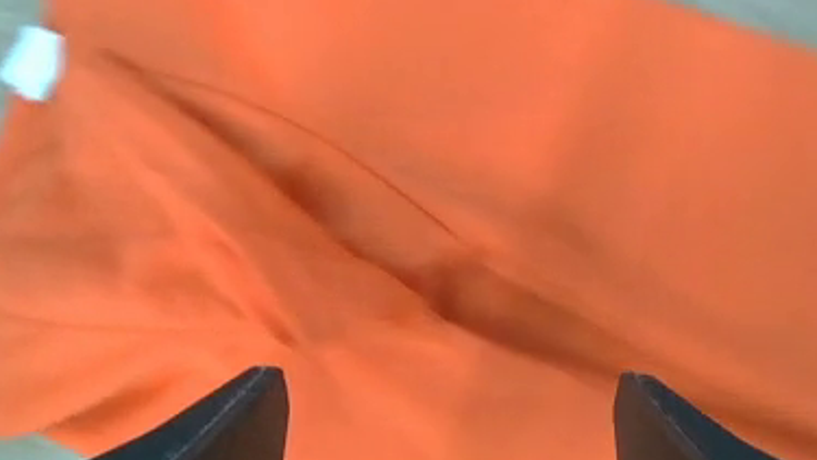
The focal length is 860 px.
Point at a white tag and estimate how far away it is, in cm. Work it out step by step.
Position in the image: (29, 73)
Endpoints: (19, 91), (49, 31)
Size in pixels = √((49 − 19)² + (91 − 31)²) = 67 px
Physical size ≈ 2.7 cm
Depth = focal length × physical size ÷ size in pixels = 860 × 2.7 ÷ 67 = 34.7 cm
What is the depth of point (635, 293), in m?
0.288
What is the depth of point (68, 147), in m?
0.331
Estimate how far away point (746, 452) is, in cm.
10.6
